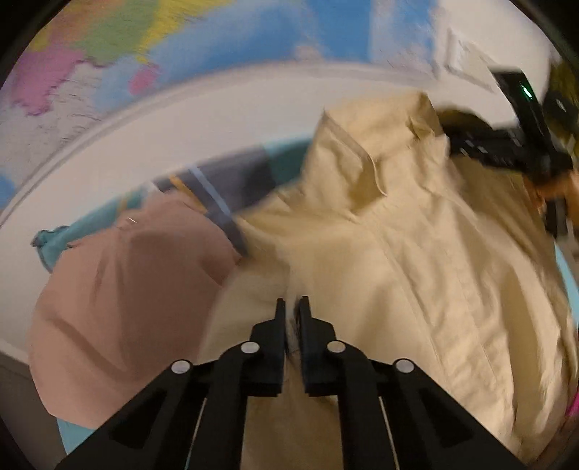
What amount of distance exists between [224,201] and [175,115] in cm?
12.5

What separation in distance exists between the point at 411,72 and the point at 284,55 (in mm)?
206

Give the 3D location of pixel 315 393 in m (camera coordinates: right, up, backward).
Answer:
(0.010, -0.050, -0.063)

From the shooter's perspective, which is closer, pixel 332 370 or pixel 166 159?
pixel 332 370

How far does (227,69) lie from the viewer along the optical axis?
0.181 meters

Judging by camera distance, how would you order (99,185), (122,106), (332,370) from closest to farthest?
1. (332,370)
2. (122,106)
3. (99,185)

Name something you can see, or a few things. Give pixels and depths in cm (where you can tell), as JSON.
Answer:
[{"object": "pink garment", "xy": [127, 307]}, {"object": "grey striped garment", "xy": [224, 188], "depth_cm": 26.3}, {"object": "world map", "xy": [181, 47]}, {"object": "large cream shirt", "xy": [398, 235]}]

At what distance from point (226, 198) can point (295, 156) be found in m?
0.103

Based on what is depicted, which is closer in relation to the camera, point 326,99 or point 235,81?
point 235,81

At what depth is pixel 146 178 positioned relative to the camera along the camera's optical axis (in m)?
0.240

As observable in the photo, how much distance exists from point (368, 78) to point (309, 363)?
331mm

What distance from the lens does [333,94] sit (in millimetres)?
240

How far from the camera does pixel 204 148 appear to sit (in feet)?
0.804

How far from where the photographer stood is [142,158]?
221mm

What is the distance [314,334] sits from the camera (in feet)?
0.282

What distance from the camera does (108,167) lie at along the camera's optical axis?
0.205 meters

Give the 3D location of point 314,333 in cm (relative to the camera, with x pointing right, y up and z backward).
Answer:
(1.1, -3.6, -8.7)

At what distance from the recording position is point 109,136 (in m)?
0.179
